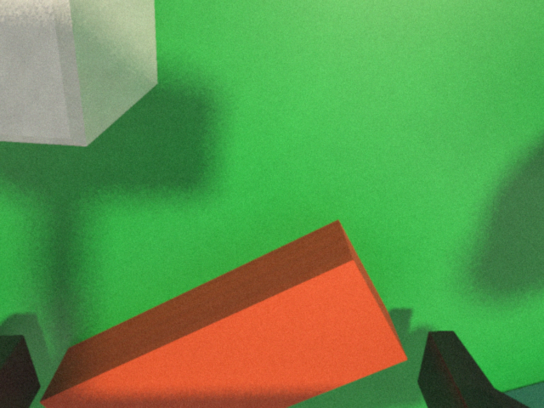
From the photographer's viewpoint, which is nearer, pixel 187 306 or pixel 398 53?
pixel 398 53

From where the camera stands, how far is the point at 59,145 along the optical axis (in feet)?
0.350

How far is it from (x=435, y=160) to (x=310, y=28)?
1.86 inches

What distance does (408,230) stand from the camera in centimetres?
12.1

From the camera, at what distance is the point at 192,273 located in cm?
12.5

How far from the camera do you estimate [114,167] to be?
0.361ft

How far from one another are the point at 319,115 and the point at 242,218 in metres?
0.035

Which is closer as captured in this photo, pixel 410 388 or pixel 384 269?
pixel 384 269

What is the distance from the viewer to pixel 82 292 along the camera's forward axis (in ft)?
0.417

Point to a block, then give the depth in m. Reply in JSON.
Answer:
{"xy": [241, 337], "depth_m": 0.110}

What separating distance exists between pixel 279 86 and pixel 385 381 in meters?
0.108

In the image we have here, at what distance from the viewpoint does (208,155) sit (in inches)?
4.30

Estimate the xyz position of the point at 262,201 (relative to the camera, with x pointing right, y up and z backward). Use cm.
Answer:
(-0.3, 0.1, -11.6)

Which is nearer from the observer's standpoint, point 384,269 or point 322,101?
point 322,101

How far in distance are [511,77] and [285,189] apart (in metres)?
0.062

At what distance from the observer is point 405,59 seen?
100mm

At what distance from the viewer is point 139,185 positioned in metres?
0.112

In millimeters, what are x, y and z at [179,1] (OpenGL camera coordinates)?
(-20, 45, -93)
